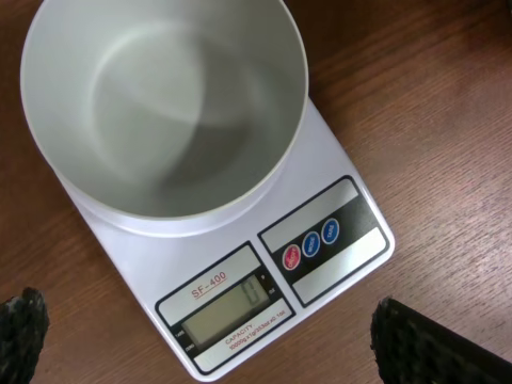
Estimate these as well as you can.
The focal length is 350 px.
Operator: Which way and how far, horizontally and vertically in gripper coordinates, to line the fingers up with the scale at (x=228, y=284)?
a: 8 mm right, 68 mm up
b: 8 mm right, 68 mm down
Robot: b
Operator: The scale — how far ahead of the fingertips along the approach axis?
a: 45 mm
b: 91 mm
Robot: b
